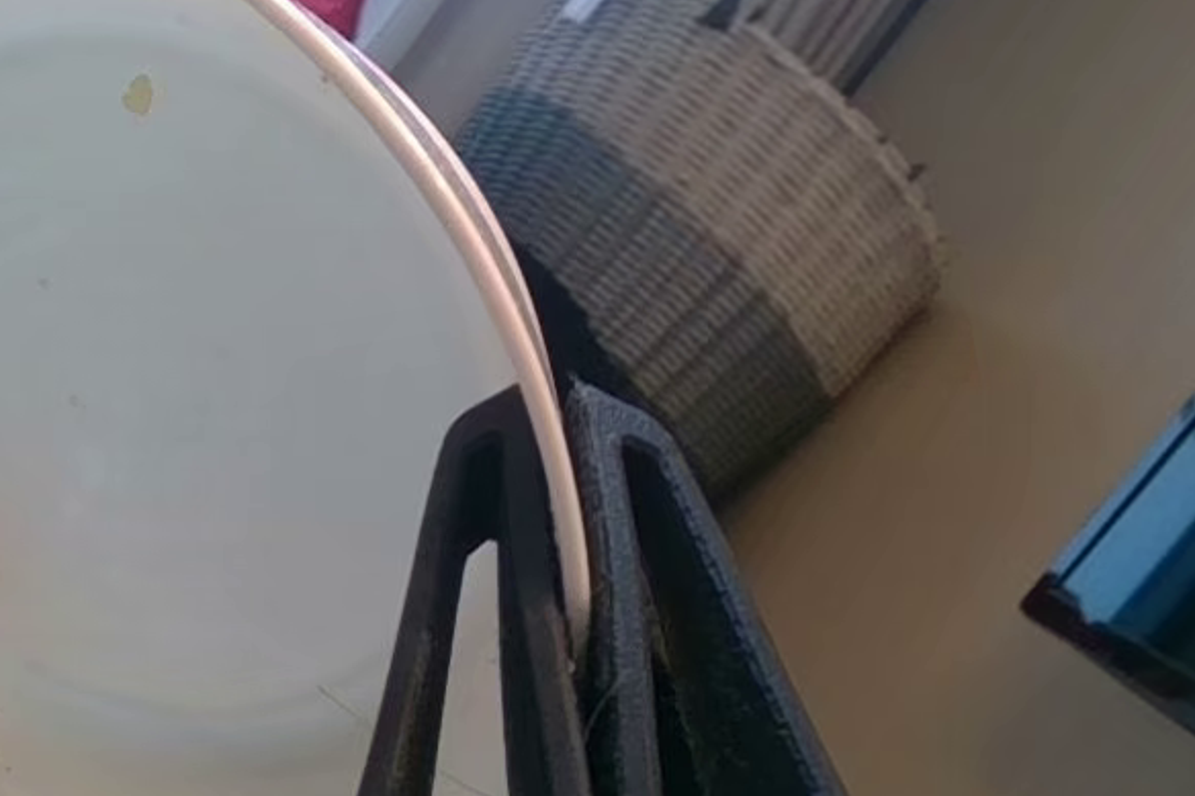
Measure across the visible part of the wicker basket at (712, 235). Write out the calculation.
Actual span ≈ 40.0 cm
Endpoints: (552, 4), (830, 405)
Span in the image = √((830 - 552)² + (405 - 4)²) = 488 px
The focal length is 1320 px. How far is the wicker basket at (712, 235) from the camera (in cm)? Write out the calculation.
Depth = focal length × actual span / span in the image = 1320 × 40.0 / 488 = 108.2 cm
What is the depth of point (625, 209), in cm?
100.2
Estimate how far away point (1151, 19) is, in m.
1.063
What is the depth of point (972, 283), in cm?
107.5
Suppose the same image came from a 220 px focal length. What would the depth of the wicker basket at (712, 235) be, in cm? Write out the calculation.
Depth = focal length × actual span / span in the image = 220 × 40.0 / 488 = 18.0 cm
